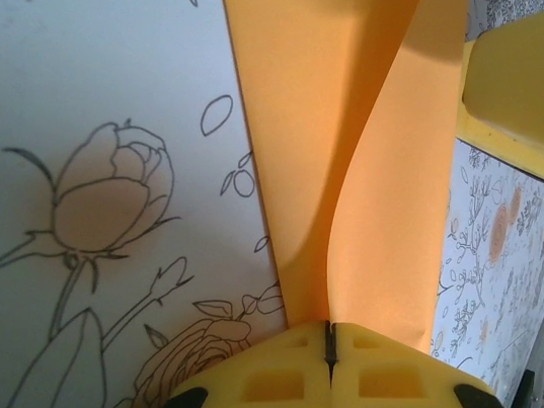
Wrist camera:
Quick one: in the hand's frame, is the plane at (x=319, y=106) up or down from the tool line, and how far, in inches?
2.1 up
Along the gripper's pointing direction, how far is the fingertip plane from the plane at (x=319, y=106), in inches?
0.5
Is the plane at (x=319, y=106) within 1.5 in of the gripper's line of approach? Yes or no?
no
